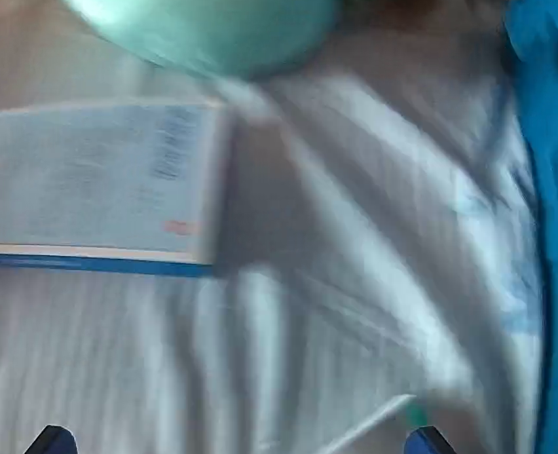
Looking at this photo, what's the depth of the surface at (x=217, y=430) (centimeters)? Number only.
12.7
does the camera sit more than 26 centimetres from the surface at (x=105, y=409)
nope
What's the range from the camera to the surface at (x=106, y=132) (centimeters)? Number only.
16.4
